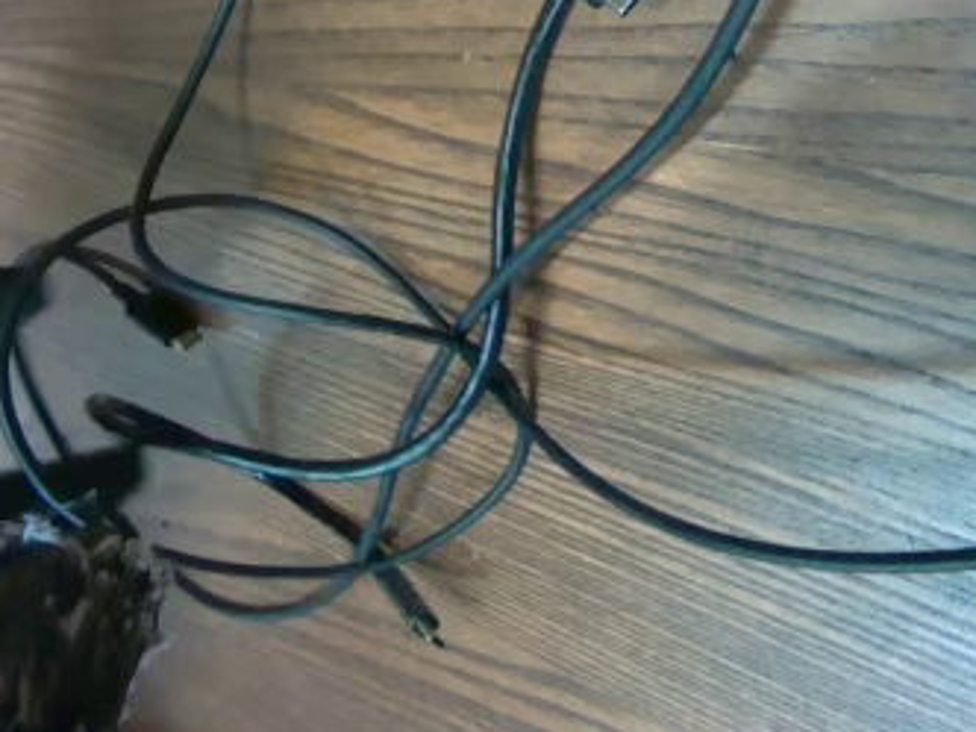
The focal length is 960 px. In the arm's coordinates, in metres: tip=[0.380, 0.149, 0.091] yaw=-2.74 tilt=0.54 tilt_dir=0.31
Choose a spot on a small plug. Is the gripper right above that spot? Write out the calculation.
Small plug: pixel (160, 310)
Going straight down, the gripper lands at: (909, 254)
Offset right in the picture ≈ -0.241 m
Offset up in the picture ≈ -0.075 m
Picture right, in the arm's axes = (cos(yaw), sin(yaw)) = (cos(-2.74), sin(-2.74)) = (-0.920, -0.391)
Picture up, in the arm's axes = (-sin(yaw), cos(yaw)) = (0.391, -0.920)
Move = offset right × picture right + offset up × picture up = -0.241 × (-0.920, -0.391) + (-0.075) × (0.391, -0.920) = (0.192, 0.163) m
New position = tip + move = (0.380, 0.149) + (0.192, 0.163) = (0.572, 0.312) m
Distance to move = √(0.192² + 0.163²) = 0.252 m
Lined up (within 0.02 m)? 0.252 ≥ 0.02, so no
